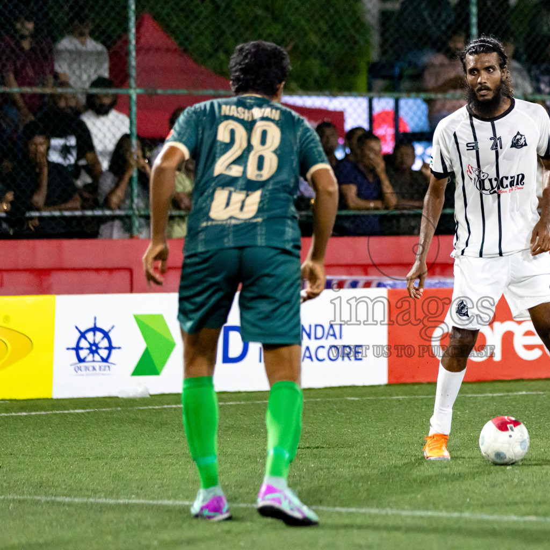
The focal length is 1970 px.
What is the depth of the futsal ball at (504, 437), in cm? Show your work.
Edges: (479, 440), (529, 440)
Actual size ~ 25.9 cm
Size in pixels = 529 - 479 = 50 px
Depth = focal length * actual size / size in pixels = 1970 * 25.9 / 50 = 1020.5 cm
